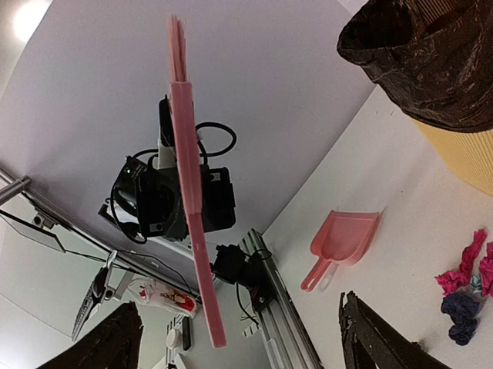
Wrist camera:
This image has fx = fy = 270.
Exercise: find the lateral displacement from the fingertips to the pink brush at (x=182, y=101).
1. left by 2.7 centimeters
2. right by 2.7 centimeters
1.
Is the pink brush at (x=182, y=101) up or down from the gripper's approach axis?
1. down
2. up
2.
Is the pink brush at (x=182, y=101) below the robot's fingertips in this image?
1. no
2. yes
1.
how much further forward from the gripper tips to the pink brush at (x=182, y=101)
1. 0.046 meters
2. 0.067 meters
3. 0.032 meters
2.
